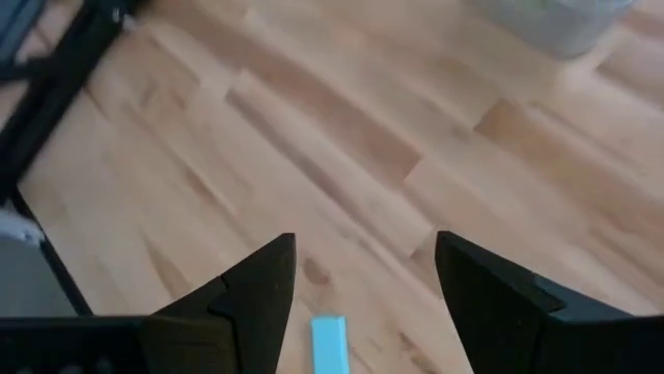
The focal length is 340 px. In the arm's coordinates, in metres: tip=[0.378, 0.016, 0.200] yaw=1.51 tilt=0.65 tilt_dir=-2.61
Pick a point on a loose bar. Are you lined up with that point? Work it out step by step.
Loose bar: at (330, 346)
Spot straight below the gripper: (440, 244)
Error right in the picture: about -0.100 m
Error up in the picture: about -0.092 m
Picture right, in the arm's axes = (cos(yaw), sin(yaw)) = (cos(1.51), sin(1.51)) = (0.061, 0.998)
Picture up, in the arm's axes = (-sin(yaw), cos(yaw)) = (-0.998, 0.061)
Move = error right * picture right + error up * picture up = -0.100 * (0.061, 0.998) + (-0.092) * (-0.998, 0.061) = (0.086, -0.105) m
Goal = tip + move = (0.378, 0.016) + (0.086, -0.105) = (0.464, -0.089) m
Length of the move = sqrt(0.086^2 + (-0.105)^2) = 0.136 m
Lined up (within 0.02 m)? 0.136 >= 0.02, so no
